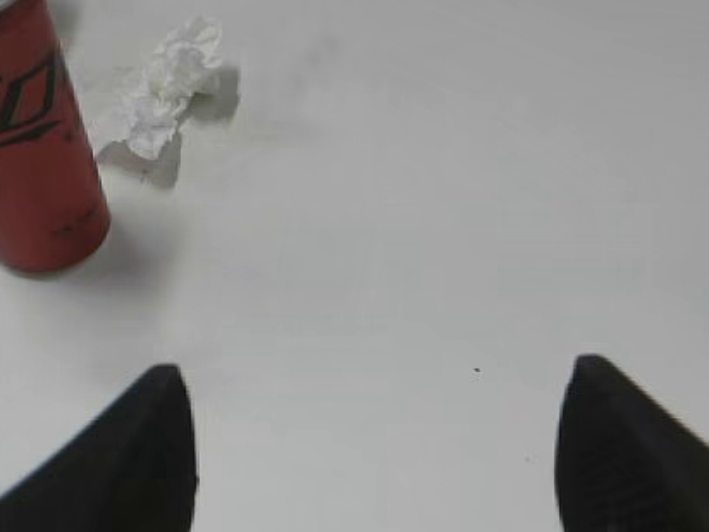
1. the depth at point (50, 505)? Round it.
That's 8 cm.
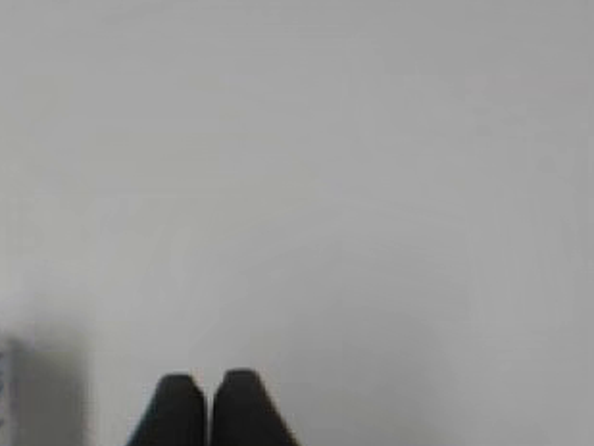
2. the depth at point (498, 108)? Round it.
That's 38 cm.
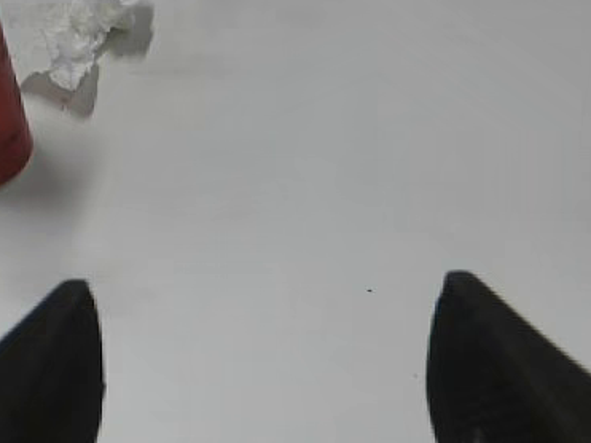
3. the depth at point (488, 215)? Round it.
That's 40 cm.
